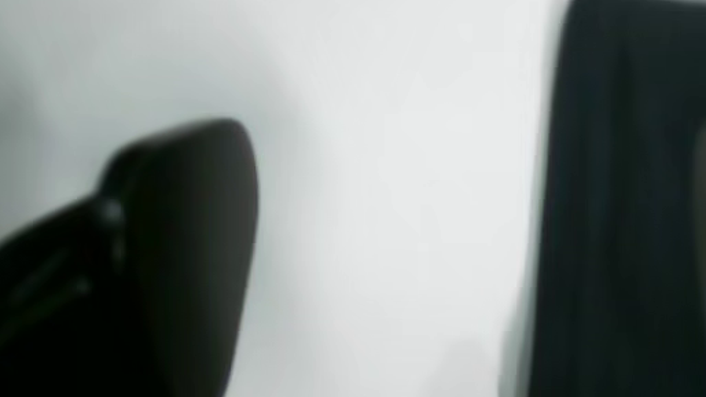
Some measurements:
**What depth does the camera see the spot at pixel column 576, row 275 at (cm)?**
22.7

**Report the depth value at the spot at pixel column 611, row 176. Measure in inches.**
9.1

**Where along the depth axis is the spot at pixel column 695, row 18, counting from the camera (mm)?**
234

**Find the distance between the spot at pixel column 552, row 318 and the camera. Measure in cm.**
22.7

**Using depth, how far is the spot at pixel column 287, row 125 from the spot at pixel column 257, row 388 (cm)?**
9.0

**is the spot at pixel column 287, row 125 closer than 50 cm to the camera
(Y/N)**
Y.

